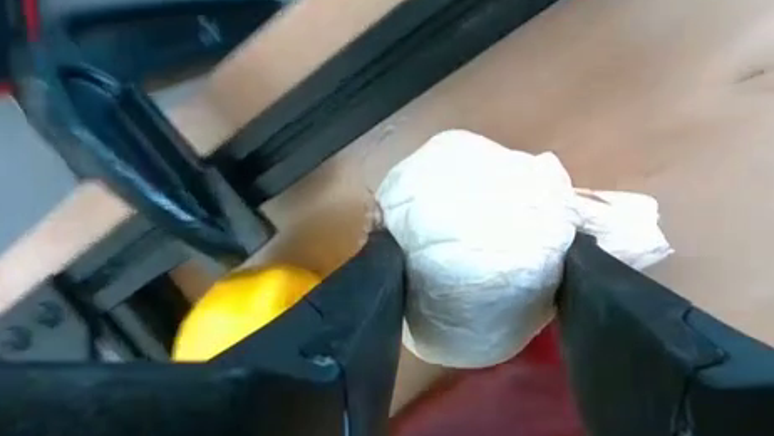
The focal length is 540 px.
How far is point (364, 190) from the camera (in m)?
0.155
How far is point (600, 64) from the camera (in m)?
0.130
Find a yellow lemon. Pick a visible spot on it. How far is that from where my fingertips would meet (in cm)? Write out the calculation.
Where the fingertips would meet: at (484, 256), depth: about 11.0 cm
Yellow lemon: at (245, 301), depth: about 13.8 cm
Forward = object depth - fingertip depth = 13.8 - 11.0 = 2.8 cm
Right of the fingertips: about -5.8 cm
Down from the fingertips: about 1.7 cm
Straight-line distance = sqrt(forward^2 + right^2 + down^2) = sqrt(2.8^2 + (-5.8)^2 + 1.7^2) = 6.7 cm
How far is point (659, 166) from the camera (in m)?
0.135
